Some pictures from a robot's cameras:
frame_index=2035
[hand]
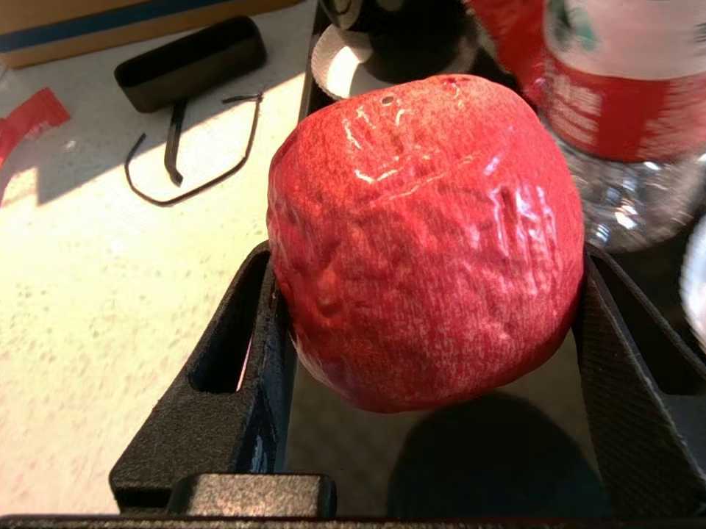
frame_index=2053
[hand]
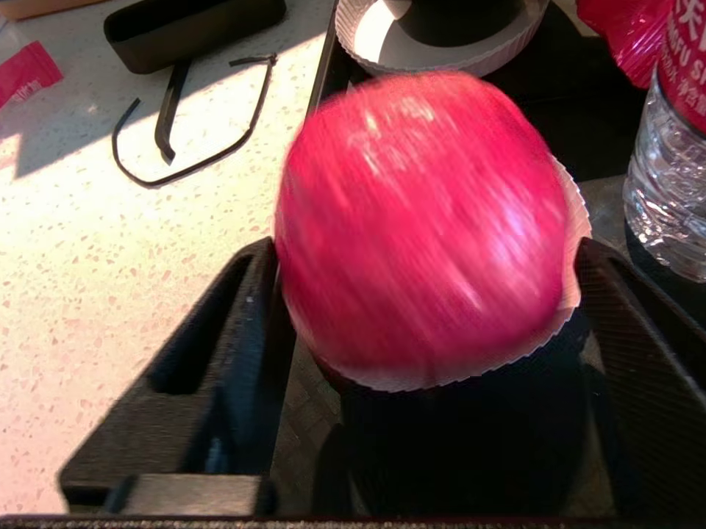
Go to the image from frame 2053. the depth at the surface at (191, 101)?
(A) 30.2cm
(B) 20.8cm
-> (A)
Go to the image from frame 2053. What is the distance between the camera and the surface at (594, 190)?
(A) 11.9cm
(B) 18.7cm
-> (B)
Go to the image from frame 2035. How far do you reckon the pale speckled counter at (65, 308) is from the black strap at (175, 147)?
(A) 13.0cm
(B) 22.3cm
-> (A)
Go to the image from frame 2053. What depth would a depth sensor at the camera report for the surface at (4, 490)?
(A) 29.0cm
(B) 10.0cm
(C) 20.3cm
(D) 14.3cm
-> (C)
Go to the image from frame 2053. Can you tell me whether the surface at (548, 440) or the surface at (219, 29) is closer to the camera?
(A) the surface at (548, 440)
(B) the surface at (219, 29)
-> (A)
